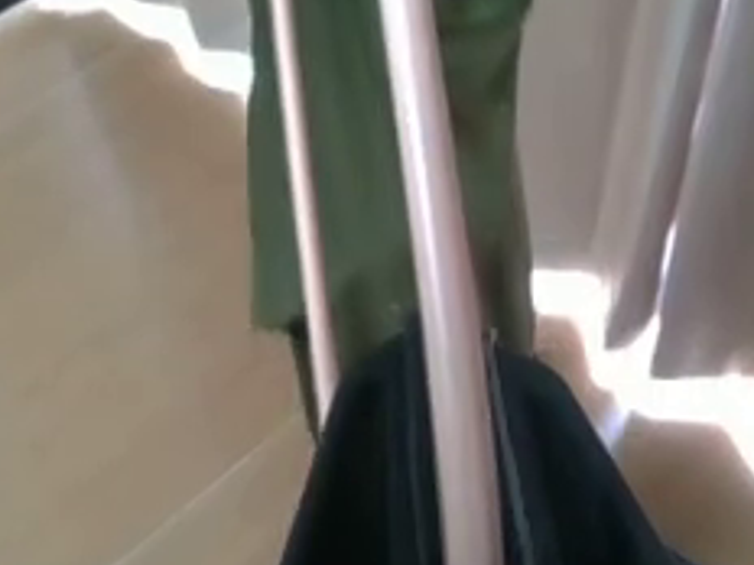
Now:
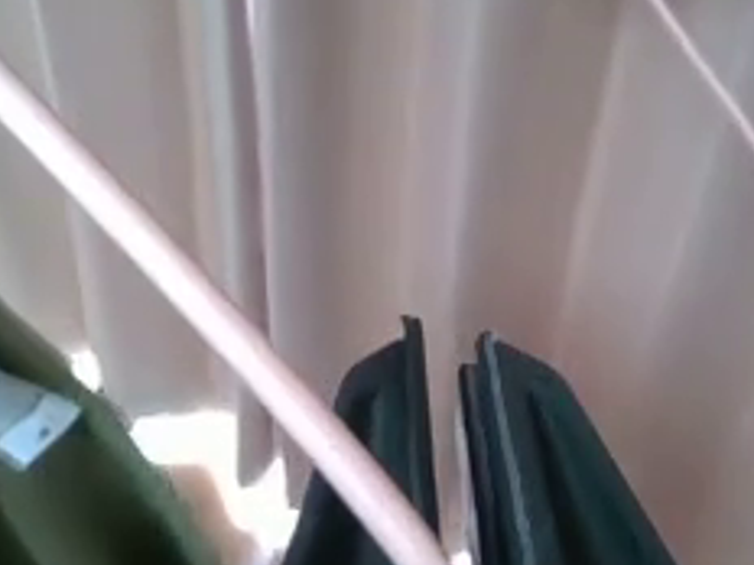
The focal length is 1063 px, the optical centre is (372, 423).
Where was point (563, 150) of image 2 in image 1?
out of view
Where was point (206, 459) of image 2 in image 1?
[582, 308]
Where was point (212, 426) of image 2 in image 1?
[595, 277]
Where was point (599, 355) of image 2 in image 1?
out of view
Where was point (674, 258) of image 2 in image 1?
out of view
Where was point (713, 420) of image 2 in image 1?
out of view
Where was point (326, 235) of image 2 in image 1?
out of view
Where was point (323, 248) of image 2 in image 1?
out of view
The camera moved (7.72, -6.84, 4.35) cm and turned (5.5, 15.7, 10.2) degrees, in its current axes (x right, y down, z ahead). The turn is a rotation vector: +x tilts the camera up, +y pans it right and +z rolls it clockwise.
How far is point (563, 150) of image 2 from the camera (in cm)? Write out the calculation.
In image 1: out of view, so can't triangulate
Estimated depth ≈ 75.8 cm
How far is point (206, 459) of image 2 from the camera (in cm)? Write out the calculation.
In image 1: (582, 308)
Lens distortion: small
Corrected for the turn = (582, 308) rotated by (-5.5, -15.7, -10.2) degrees = (275, 403)
Parallax in x = 275 - 206 = 69 px
Pixels from centre = 275 - 372 = -97 px
Depth = (focal length * move right - pixels from centre * move ahead) / parallax = (1063 * 7.72 - (-97) * 4.35) / 69 = (8206.36 - (-421.95)) / 69 = 8628.31 / 69 = 125.0 cm
